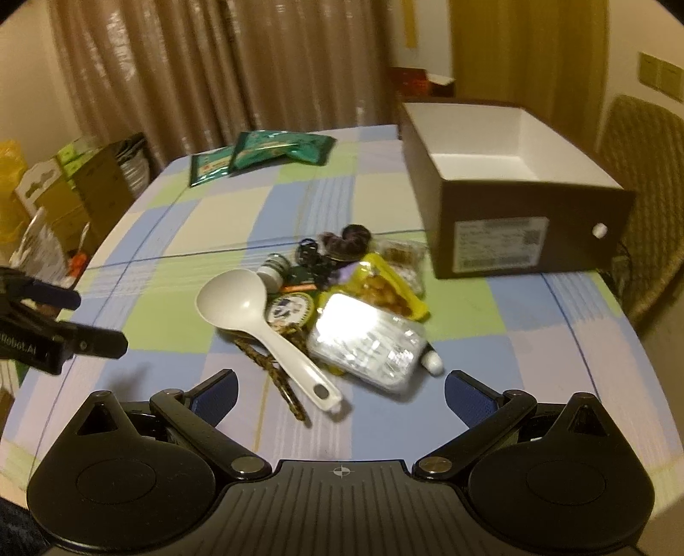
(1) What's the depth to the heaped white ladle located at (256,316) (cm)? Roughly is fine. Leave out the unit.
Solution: 30
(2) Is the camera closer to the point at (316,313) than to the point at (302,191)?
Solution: Yes
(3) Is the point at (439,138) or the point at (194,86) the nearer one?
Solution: point at (439,138)
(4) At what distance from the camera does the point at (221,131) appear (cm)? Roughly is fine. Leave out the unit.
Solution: 142
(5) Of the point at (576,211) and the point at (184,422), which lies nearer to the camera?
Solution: point at (184,422)
